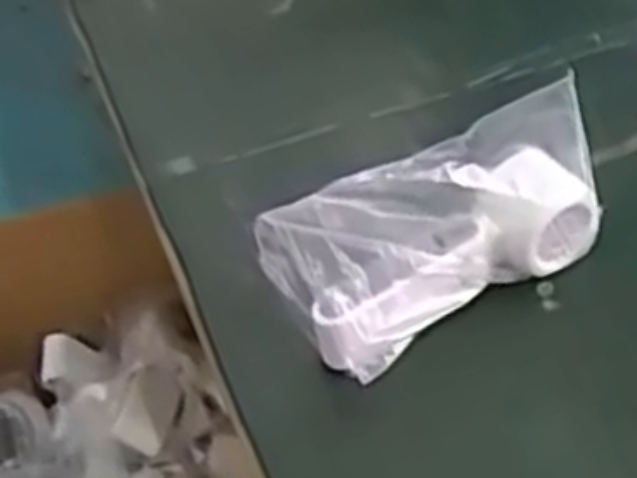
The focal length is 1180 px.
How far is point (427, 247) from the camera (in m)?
0.595
